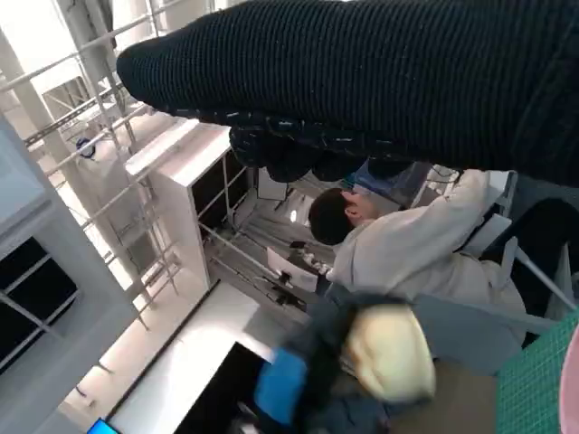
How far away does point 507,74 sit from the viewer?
0.213 feet

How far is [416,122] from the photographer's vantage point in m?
0.075

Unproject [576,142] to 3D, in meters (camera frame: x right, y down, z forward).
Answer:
(0.051, -0.013, 0.065)

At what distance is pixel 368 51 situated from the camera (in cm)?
7.3

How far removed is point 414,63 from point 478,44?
11 millimetres

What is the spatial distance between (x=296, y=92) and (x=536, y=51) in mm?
44

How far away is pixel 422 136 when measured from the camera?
0.249 ft

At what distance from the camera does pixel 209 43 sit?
8.2 cm

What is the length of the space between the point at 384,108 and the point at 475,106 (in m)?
0.017

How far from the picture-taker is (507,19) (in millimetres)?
64

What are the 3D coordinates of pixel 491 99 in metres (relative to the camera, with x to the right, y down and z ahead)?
(0.038, -0.022, 0.068)

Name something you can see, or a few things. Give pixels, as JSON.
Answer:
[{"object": "person", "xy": [398, 243]}]

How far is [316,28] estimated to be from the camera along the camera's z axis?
0.251ft

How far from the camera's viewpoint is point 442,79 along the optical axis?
2.75 inches
